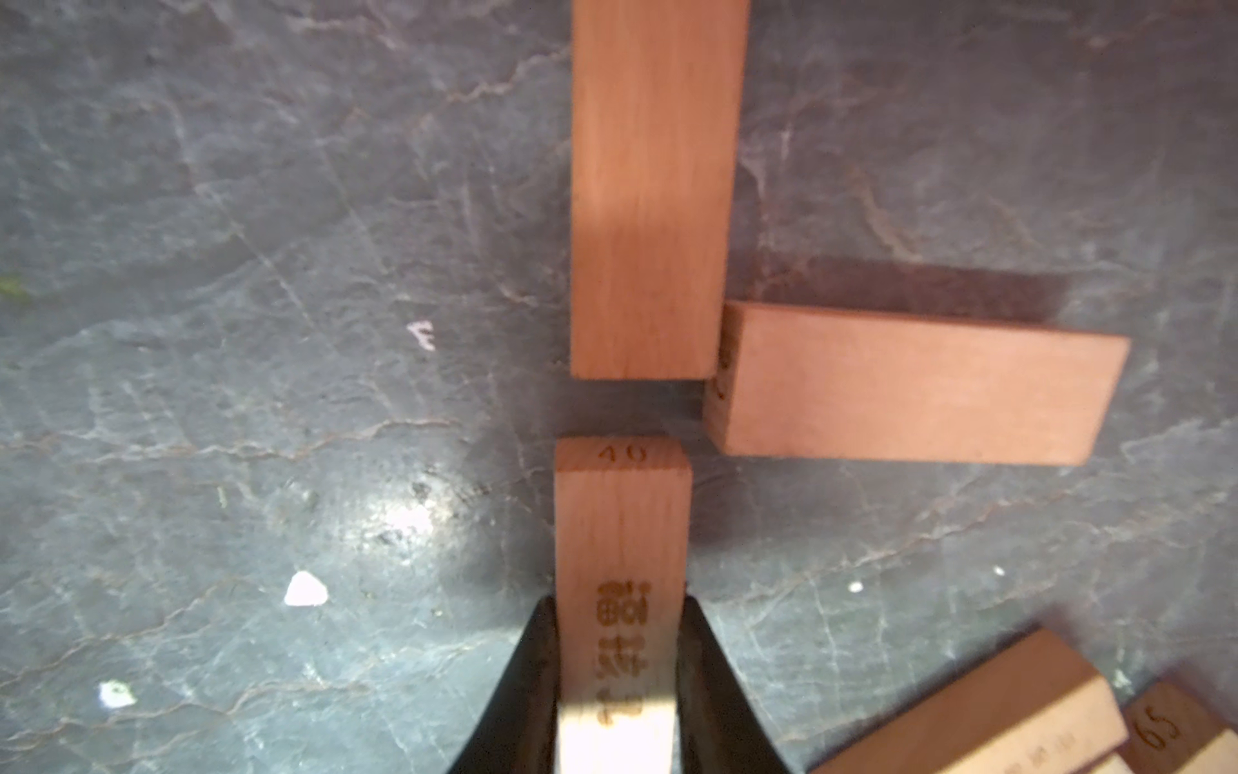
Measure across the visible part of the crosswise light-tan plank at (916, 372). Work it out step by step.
Physical span: about 2.6 cm
Opposite edges: (910, 461), (921, 318)
Span in the image = sqrt((921 - 910)^2 + (461 - 318)^2) = 143 px
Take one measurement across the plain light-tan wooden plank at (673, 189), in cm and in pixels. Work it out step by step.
Physical span: about 2.5 cm
Opposite edges: (571, 189), (733, 190)
Span in the image = sqrt((733 - 571)^2 + (190 - 189)^2) = 162 px
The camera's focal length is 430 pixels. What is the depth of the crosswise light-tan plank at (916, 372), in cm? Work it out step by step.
Depth = focal length * physical span / span in the image = 430 * 2.6 / 143 = 7.8 cm
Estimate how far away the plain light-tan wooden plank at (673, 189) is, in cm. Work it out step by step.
Depth = focal length * physical span / span in the image = 430 * 2.5 / 162 = 6.6 cm
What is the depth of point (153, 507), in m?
0.09
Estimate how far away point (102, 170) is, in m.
0.07
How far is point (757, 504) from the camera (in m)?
0.10
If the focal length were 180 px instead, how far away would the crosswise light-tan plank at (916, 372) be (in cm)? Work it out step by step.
Depth = focal length * physical span / span in the image = 180 * 2.6 / 143 = 3.3 cm
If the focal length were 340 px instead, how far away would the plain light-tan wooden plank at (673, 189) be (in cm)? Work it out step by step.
Depth = focal length * physical span / span in the image = 340 * 2.5 / 162 = 5.2 cm
